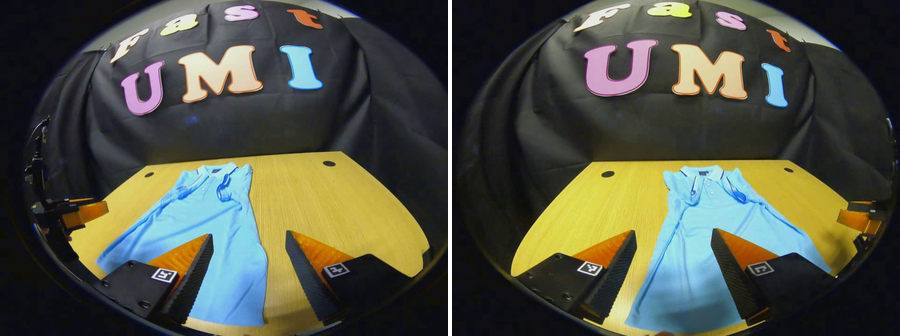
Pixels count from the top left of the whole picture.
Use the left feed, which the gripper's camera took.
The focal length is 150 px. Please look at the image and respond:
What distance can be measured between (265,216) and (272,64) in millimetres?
696

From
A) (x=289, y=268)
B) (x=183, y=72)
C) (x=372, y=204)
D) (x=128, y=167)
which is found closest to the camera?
(x=289, y=268)

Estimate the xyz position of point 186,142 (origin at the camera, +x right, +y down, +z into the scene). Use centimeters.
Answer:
(-19.5, -14.5, 73.1)

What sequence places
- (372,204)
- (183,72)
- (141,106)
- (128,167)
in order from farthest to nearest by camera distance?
(128,167), (141,106), (183,72), (372,204)

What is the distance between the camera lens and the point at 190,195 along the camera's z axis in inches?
18.94

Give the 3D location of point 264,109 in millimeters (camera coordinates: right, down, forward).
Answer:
(171, -296, 594)

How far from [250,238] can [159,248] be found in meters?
0.22

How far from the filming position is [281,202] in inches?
14.30

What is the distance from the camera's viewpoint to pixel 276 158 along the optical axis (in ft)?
2.10

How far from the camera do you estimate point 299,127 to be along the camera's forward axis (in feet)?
2.00

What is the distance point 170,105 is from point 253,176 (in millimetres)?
529

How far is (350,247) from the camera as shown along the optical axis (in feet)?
0.56

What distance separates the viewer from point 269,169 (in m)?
0.56

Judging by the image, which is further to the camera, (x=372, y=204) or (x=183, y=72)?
(x=183, y=72)

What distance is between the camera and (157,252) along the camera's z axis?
0.28 meters

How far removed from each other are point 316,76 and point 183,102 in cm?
64.0

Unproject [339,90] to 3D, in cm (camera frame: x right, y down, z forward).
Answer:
(54.8, -45.8, 47.2)

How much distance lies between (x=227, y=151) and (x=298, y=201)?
1.517 ft

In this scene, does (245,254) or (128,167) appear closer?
(245,254)

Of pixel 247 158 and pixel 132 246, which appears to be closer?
pixel 132 246

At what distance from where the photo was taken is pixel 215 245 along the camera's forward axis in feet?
0.92

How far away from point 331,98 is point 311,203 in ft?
1.96

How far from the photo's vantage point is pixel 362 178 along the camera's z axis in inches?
13.69
